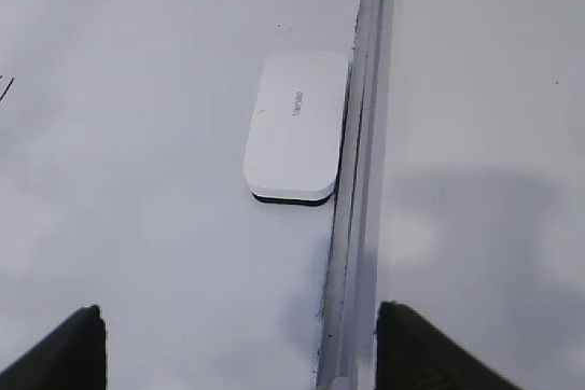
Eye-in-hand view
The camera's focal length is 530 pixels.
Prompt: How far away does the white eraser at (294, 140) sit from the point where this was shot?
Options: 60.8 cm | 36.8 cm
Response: 36.8 cm

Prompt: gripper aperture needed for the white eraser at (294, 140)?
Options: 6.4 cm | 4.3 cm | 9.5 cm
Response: 6.4 cm

